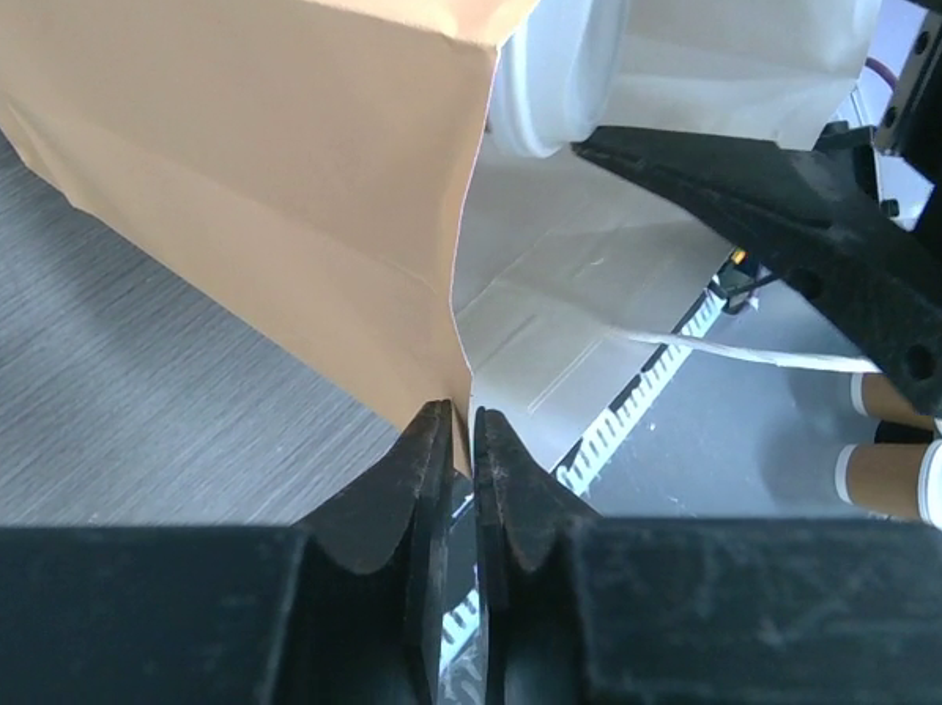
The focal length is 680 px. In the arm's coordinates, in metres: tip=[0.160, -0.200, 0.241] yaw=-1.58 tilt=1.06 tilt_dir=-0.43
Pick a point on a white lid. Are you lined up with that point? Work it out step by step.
White lid: pixel (561, 51)
Going straight down, the gripper lands at: (193, 386)
Offset right in the image ≈ 0.029 m
Offset up in the image ≈ 0.088 m
Image right, in the arm's axes = (cos(yaw), sin(yaw)) = (cos(-1.58), sin(-1.58)) = (-0.009, -1.000)
Image up, in the arm's axes = (-sin(yaw), cos(yaw)) = (1.000, -0.009)
Move = offset right × image right + offset up × image up = 0.029 × (-0.009, -1.000) + 0.088 × (1.000, -0.009) = (0.088, -0.030) m
New position = tip + move = (0.160, -0.200) + (0.088, -0.030) = (0.248, -0.230) m
Length of the move = √(0.088² + (-0.030)²) = 0.093 m
Lined up (within 0.02 m)? 0.093 ≥ 0.02, so no
